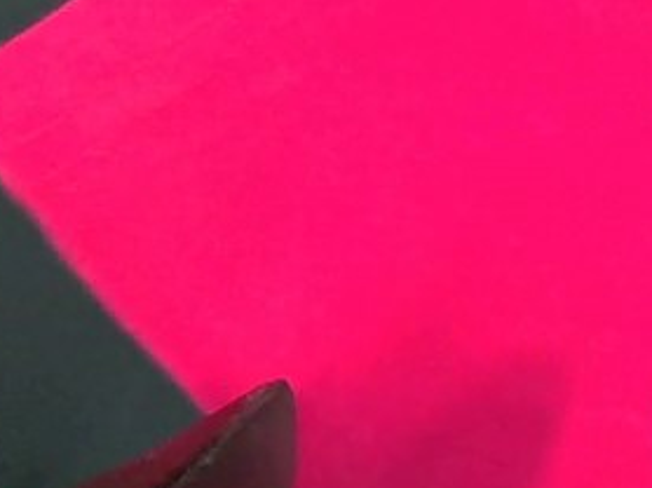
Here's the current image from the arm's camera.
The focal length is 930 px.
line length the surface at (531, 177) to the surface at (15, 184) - 9.7 cm
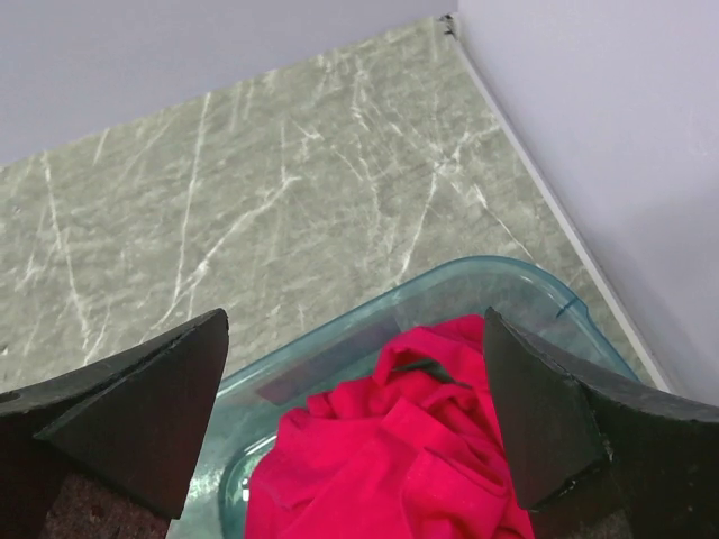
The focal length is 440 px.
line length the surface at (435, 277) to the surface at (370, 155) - 22.3 cm
